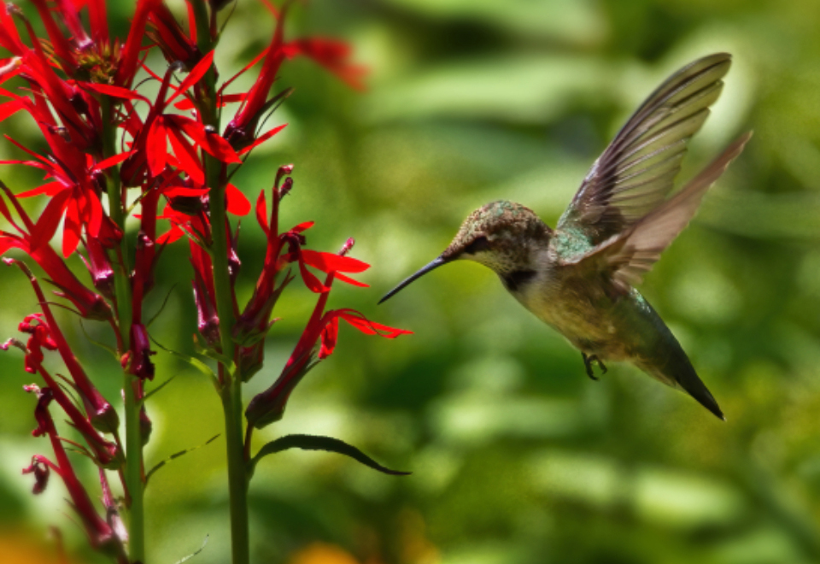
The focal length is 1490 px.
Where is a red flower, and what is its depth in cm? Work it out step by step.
Pixel: (307, 349)
Edges: (254, 425), (363, 263)
Span in the image = √((363 − 254)² + (425 − 263)²) = 195 px
True span ≈ 3.5 cm
Depth = focal length × true span / span in the image = 1490 × 3.5 / 195 = 26.7 cm
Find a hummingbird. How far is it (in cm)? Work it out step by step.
Pixel: (610, 235)
Edges: (553, 327), (720, 53)
Span in the image = √((720 − 553)² + (327 − 53)²) = 321 px
True span ≈ 7.4 cm
Depth = focal length × true span / span in the image = 1490 × 7.4 / 321 = 34.3 cm
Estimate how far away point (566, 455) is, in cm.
46.2
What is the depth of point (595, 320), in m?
0.347
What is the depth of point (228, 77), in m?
0.453
